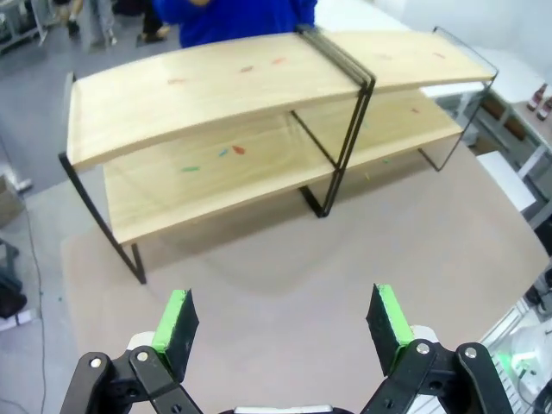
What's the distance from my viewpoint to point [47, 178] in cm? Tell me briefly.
About 158.4 centimetres from the camera.

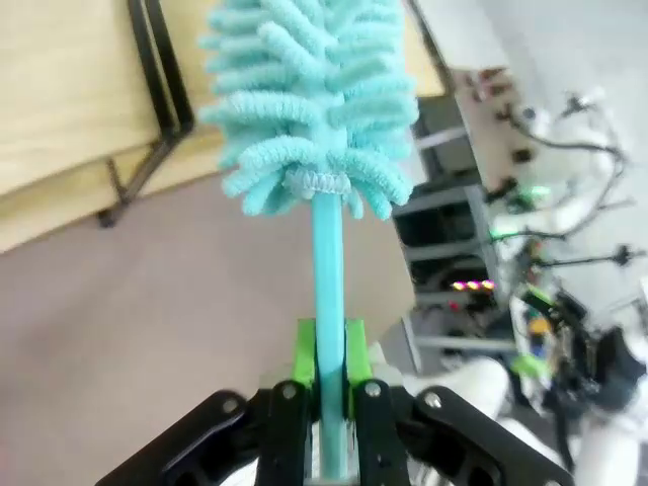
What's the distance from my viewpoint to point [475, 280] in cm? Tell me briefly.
About 221.0 centimetres from the camera.

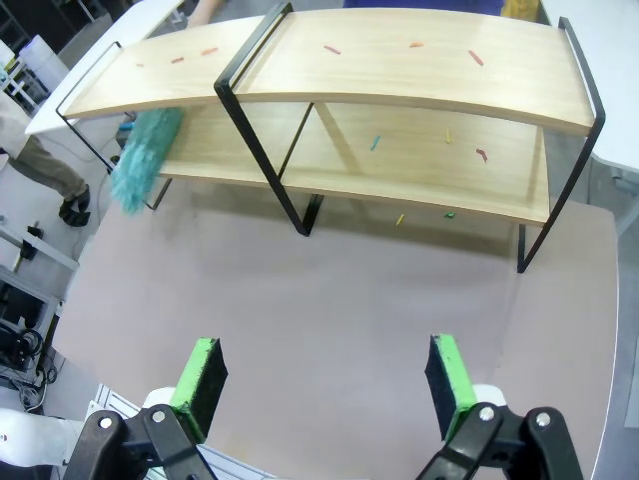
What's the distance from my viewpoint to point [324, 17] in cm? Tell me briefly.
About 42.2 centimetres from the camera.

